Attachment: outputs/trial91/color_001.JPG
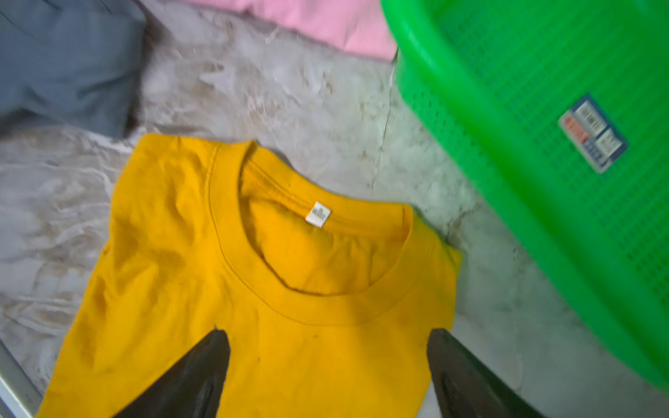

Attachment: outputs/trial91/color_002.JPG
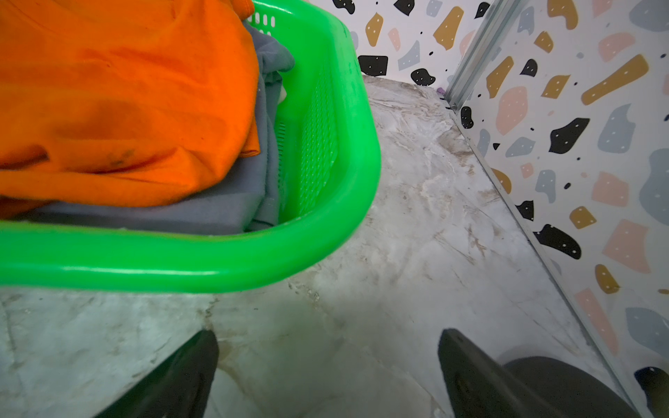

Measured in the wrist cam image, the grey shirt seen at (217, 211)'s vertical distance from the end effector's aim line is 3.8 cm up.
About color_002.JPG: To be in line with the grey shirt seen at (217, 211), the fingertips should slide 5.3 cm to the left.
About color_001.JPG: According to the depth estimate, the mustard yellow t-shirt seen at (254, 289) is 18.1 cm from the camera.
